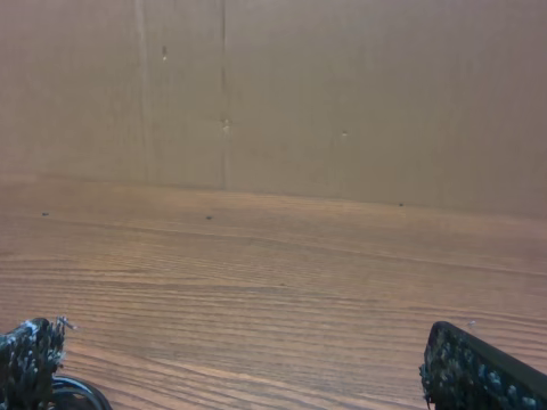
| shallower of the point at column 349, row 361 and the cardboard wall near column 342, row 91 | point at column 349, row 361 |
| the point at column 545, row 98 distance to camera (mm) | 533 |
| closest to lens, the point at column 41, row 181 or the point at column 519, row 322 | point at column 519, row 322 |
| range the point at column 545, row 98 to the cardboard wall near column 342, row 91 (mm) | 273 |
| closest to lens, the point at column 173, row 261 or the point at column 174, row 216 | point at column 173, row 261 |
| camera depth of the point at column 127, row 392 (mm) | 283 |
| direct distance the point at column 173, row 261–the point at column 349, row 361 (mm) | 235 |
